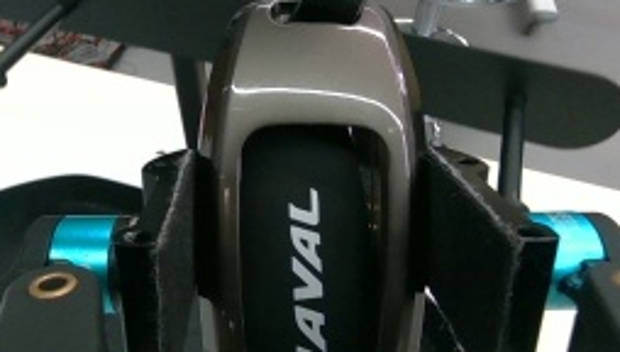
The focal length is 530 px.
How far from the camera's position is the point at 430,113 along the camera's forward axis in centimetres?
15.7

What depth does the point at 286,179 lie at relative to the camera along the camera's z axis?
85mm

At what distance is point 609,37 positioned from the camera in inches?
67.52

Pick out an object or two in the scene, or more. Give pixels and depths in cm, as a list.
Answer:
- brown-and-black key fob (311, 182): 8.5 cm

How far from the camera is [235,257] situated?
0.281ft

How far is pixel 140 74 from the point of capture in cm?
143.6

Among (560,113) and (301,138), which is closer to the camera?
(301,138)

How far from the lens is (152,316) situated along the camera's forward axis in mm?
70

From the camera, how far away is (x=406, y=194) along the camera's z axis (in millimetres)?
88

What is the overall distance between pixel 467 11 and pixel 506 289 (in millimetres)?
1812

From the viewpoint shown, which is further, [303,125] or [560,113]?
[560,113]

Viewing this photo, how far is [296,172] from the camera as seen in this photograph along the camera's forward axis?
0.085 metres

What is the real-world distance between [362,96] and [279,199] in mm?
21

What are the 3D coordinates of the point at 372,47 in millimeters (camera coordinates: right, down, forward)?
(10, -22, 93)

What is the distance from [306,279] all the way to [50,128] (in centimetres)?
32.7

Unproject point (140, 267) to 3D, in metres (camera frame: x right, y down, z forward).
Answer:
(-0.022, 0.012, 0.068)
